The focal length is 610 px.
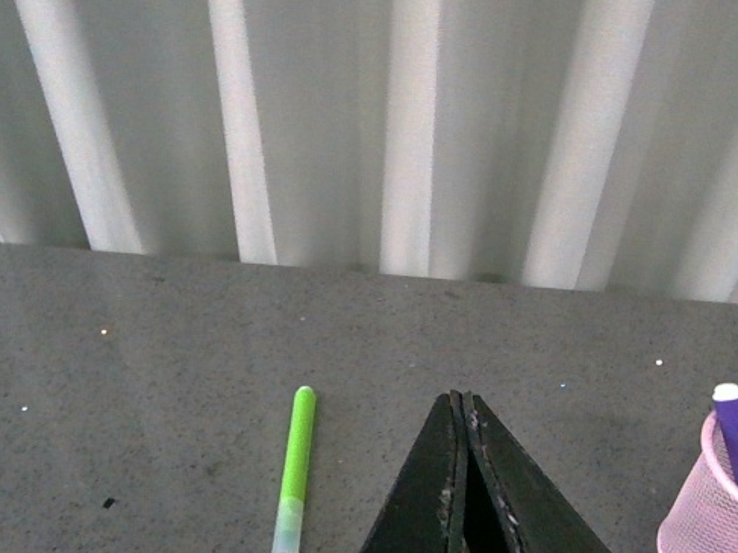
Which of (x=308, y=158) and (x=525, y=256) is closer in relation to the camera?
(x=308, y=158)

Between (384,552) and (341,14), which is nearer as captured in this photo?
(384,552)

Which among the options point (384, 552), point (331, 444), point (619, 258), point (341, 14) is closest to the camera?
point (384, 552)

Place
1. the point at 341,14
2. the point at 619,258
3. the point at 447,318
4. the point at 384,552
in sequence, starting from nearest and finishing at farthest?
the point at 384,552 < the point at 341,14 < the point at 447,318 < the point at 619,258

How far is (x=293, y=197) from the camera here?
576 millimetres

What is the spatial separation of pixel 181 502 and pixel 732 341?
481 mm

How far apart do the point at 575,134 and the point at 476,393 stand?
9.21 inches

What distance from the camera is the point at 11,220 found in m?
0.628

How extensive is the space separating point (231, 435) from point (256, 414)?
26 mm

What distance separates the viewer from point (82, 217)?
0.629 meters

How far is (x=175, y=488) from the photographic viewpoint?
39.0 cm

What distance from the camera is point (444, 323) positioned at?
0.544 meters

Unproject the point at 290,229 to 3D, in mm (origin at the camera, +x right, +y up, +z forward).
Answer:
(-76, 45, 594)

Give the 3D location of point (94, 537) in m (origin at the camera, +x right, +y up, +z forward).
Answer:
(-0.162, -0.154, 0.359)

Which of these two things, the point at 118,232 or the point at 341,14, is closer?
the point at 341,14

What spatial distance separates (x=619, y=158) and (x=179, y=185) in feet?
1.378

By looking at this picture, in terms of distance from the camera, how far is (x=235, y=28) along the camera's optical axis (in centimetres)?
47.7

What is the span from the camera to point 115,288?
0.579 m

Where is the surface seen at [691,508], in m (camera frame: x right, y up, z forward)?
(0.176, -0.127, 0.318)

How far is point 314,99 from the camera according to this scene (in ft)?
1.745

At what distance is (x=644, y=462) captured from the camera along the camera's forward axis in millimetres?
414

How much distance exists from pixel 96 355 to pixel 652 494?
0.433 meters

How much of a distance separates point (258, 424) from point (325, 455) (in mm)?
57
